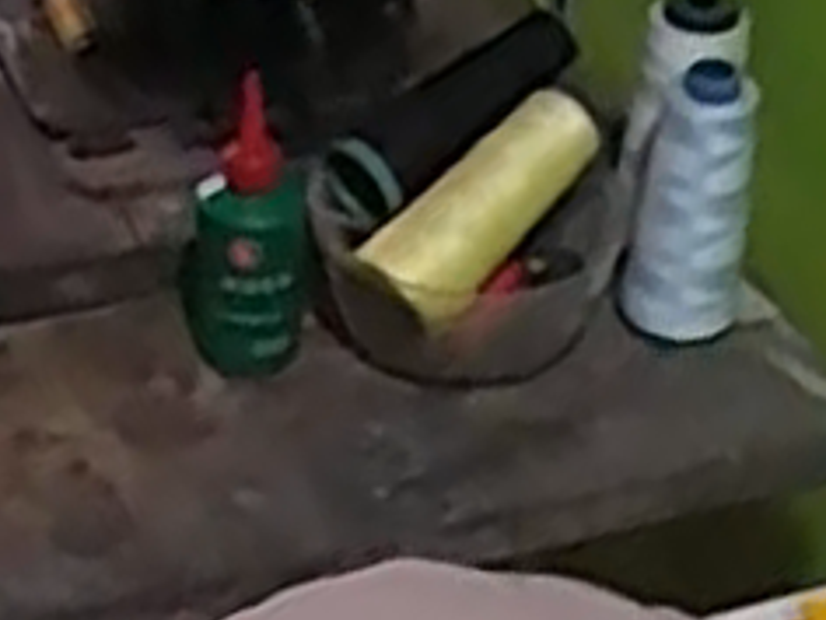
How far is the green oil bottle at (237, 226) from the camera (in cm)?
86.3
